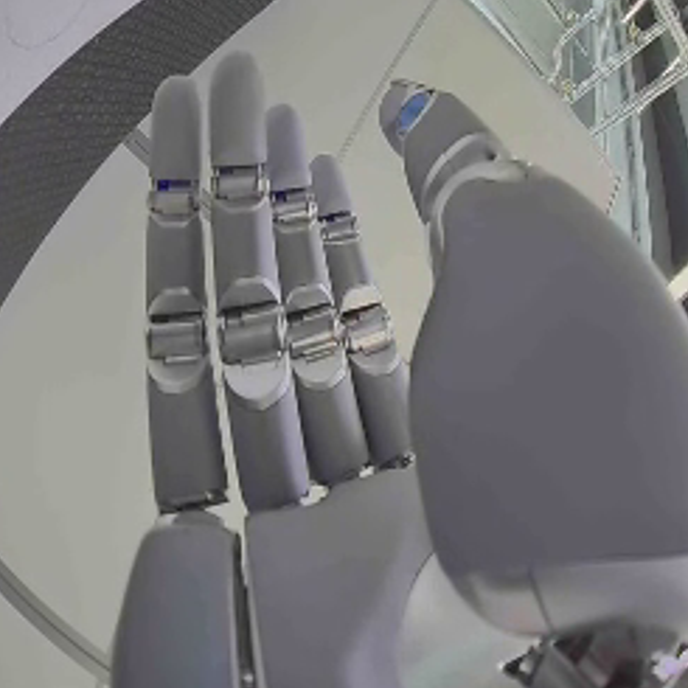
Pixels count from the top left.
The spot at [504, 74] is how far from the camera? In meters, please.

1.152 m

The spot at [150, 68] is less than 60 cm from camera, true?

Yes

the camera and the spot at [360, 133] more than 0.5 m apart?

Yes

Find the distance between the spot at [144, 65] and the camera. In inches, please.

11.7 in

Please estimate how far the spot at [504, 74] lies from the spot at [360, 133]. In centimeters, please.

57.3 cm

